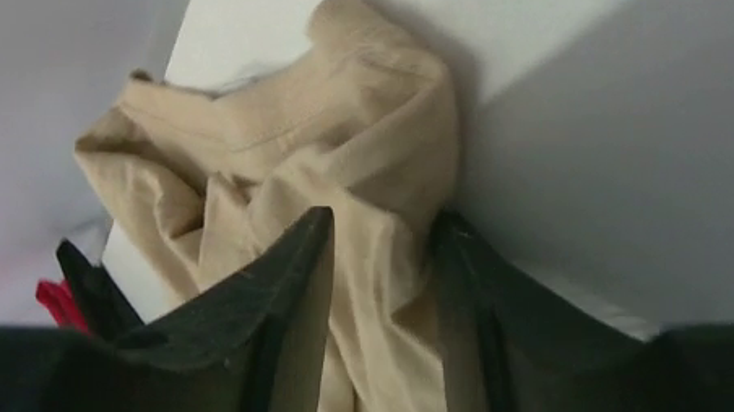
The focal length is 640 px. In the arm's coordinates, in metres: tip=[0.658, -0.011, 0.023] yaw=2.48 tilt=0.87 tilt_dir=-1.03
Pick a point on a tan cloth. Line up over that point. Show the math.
Tan cloth: at (328, 153)
Where the gripper would land: (383, 219)
Offset right in the picture: about -0.018 m
Offset up in the picture: about 0.010 m
Picture right, in the arm's axes = (cos(yaw), sin(yaw)) = (cos(2.48), sin(2.48)) = (-0.789, 0.614)
Picture up, in the arm's axes = (-sin(yaw), cos(yaw)) = (-0.614, -0.789)
Move = offset right * picture right + offset up * picture up = -0.018 * (-0.789, 0.614) + 0.010 * (-0.614, -0.789) = (0.008, -0.019) m
New position = tip + move = (0.658, -0.011) + (0.008, -0.019) = (0.666, -0.030) m
Length of the move = sqrt(0.008^2 + (-0.019)^2) = 0.021 m
Lined up before the move (within 0.02 m)? 0.021 >= 0.02, so no
